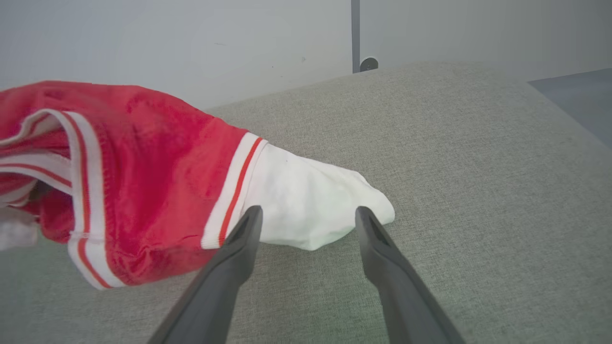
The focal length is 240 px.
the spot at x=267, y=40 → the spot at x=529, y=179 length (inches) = 18
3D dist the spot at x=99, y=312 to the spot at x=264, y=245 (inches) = 5
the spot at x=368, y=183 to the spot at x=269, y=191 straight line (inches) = 3
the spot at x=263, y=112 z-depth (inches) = 11
